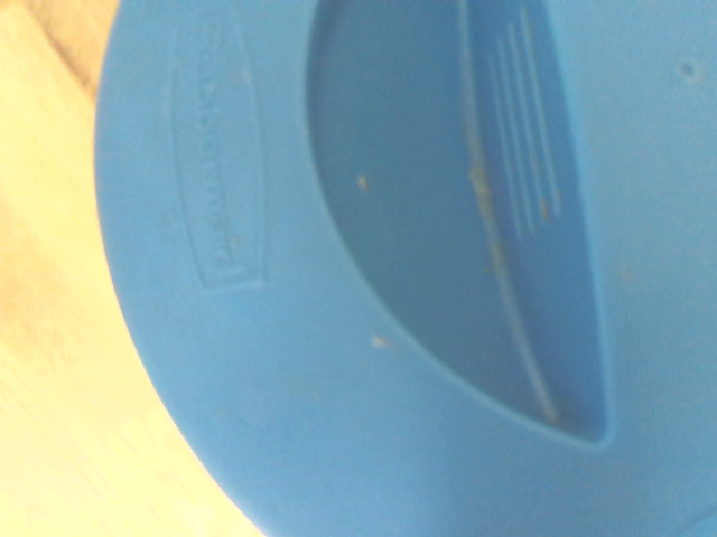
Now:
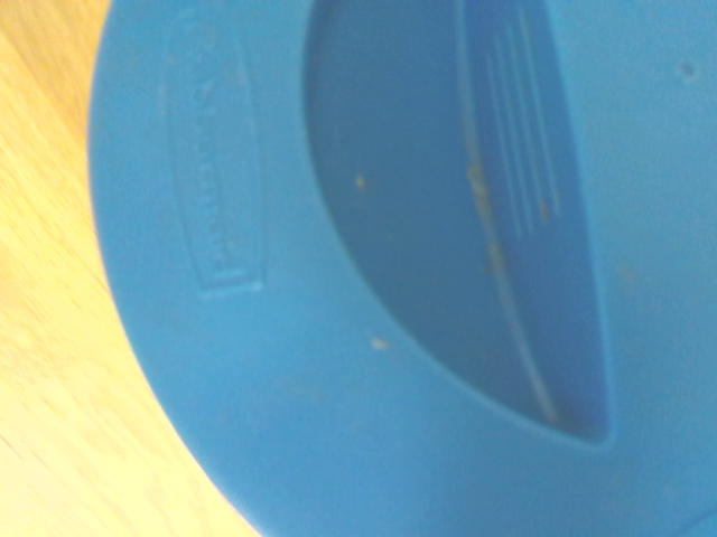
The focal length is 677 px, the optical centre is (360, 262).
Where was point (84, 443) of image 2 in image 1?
[161, 494]
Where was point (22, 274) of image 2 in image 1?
[113, 330]
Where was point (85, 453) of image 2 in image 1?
[162, 504]
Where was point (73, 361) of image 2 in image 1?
[154, 413]
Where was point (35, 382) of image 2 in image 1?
[119, 432]
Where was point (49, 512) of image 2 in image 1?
out of view
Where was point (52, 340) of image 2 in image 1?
[136, 392]
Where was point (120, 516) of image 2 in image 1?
out of view
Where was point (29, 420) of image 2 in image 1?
[112, 469]
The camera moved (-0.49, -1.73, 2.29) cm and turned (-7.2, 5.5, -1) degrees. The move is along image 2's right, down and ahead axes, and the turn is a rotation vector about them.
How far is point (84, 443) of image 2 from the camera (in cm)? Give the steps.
In image 1: (161, 494)
Lens distortion: small
Corrected for the turn = (161, 494) rotated by (7.2, -5.5, 1) degrees = (93, 404)
Shift in y = 404 - 443 = -39 px
Pixels from centre = 404 - 262 = 142 px
Depth = (focal length · move down - pixels from centre · move ahead) / shift = (677 · (-1.73) - 142 · 2.29) / (-39) = (-1171.21 - 325.18) / (-39) = -1496.39 / (-39) = 38.4 cm
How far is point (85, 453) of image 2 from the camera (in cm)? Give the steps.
In image 1: (162, 504)
Lens distortion: small
Corrected for the turn = (162, 504) rotated by (7.2, -5.5, 1) degrees = (94, 414)
Shift in y = 414 - 453 = -39 px
Pixels from centre = 414 - 262 = 152 px
Depth = (focal length · move down - pixels from centre · move ahead) / shift = (677 · (-1.73) - 152 · 2.29) / (-39) = (-1171.21 - 348.08) / (-39) = -1519.29 / (-39) = 39.0 cm
